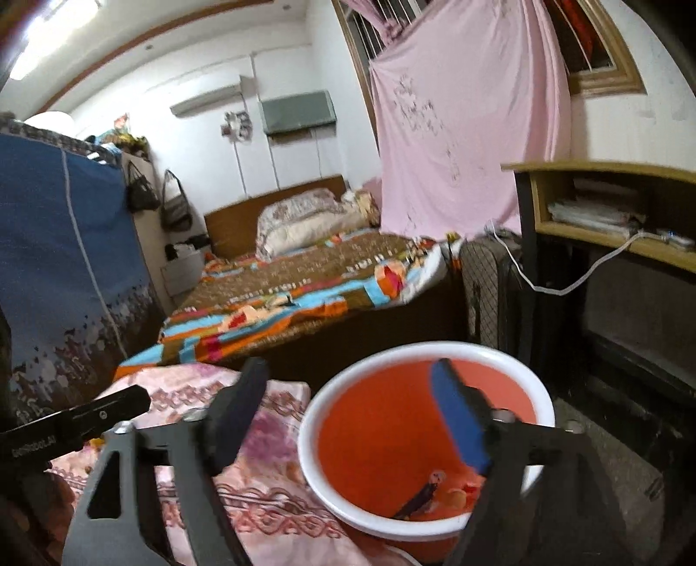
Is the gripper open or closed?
It is open.

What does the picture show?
A gripper is held in a bedroom near a round red tub with a white rim, with a bed, a pink curtain and a wooden desk or shelf unit behind it.

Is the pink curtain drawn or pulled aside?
The large pink curtain is drawn, hanging across most of the window.

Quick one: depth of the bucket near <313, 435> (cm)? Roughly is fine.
26 centimetres.

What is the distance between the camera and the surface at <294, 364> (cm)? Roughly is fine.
70 centimetres.

